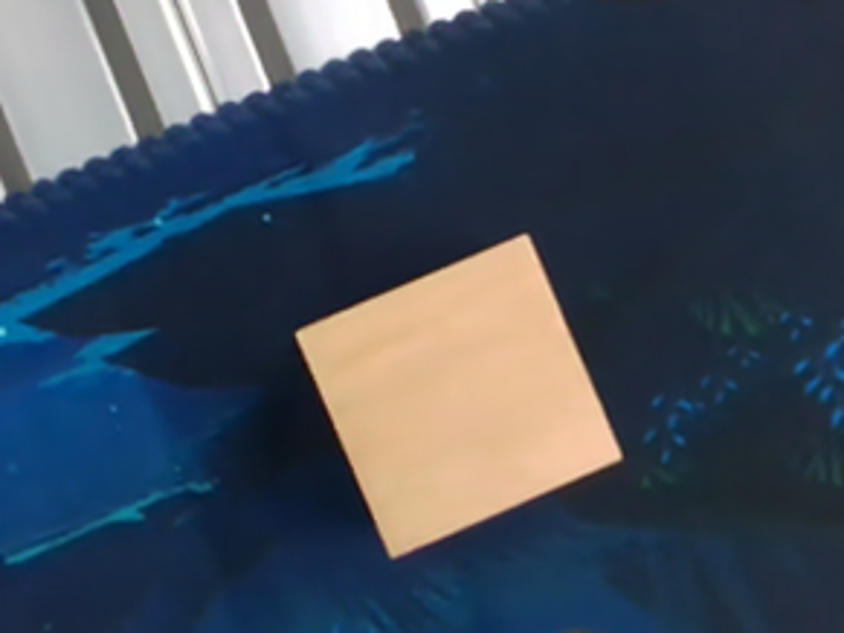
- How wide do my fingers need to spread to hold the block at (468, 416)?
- 60 mm
